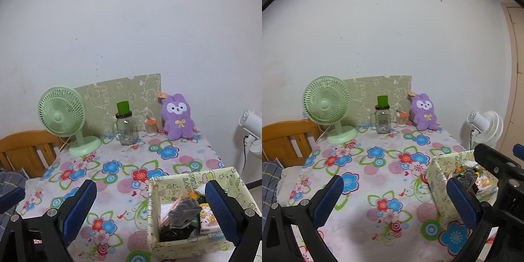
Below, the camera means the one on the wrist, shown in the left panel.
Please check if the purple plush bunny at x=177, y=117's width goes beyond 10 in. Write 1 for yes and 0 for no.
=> 0
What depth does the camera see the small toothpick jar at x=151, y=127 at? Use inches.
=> 27 in.
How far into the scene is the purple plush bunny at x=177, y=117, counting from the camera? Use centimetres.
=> 63 cm.
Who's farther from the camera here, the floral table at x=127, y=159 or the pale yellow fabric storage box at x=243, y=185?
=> The floral table.
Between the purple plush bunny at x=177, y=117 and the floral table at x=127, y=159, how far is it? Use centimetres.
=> 27 cm.
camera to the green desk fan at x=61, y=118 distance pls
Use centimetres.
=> 48 cm.
